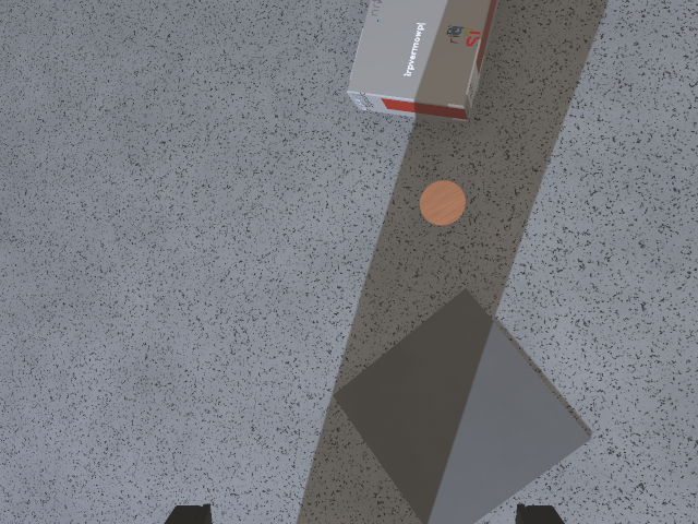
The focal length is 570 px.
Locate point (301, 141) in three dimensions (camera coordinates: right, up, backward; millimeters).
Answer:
(-29, 75, -353)

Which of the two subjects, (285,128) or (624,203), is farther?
(285,128)

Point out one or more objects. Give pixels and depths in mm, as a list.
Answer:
- tile (458, 416): 303 mm
- coin (443, 203): 319 mm
- box (422, 58): 306 mm

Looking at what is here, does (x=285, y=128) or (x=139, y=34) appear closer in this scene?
(x=285, y=128)

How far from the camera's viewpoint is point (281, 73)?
36.3 centimetres

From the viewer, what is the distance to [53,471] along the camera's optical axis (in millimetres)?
378

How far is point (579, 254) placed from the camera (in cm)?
29.6

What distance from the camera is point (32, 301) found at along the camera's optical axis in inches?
15.79

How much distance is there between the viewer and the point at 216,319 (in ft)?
1.166

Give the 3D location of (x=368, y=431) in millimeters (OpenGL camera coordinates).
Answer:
(11, -94, -316)

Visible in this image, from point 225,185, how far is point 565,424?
9.57 inches

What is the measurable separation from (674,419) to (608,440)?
0.106 ft

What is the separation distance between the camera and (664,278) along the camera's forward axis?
283 millimetres

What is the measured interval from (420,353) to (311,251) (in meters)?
0.089

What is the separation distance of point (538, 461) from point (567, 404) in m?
0.032

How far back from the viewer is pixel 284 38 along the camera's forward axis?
365mm

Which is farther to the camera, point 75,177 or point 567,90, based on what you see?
point 75,177

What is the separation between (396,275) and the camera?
0.324 m
